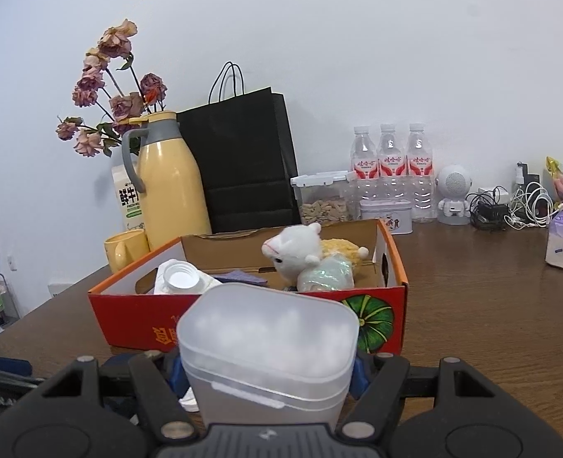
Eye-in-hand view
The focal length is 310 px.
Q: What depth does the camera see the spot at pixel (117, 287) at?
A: 33.9 cm.
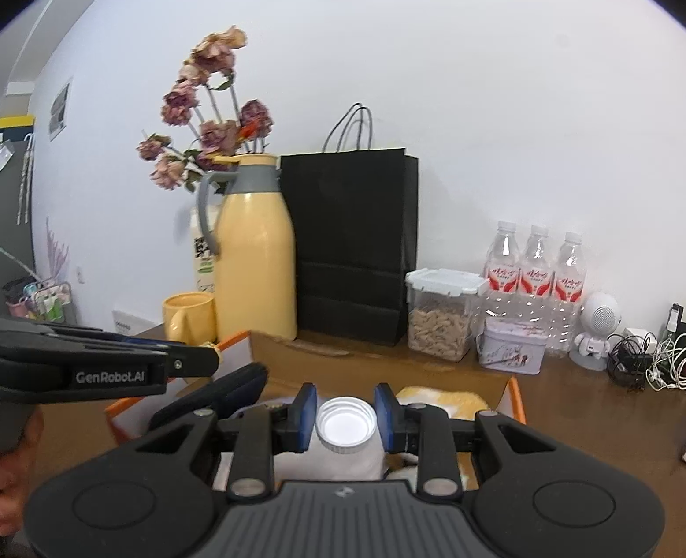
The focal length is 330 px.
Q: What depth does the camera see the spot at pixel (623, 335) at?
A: 43.2 cm.
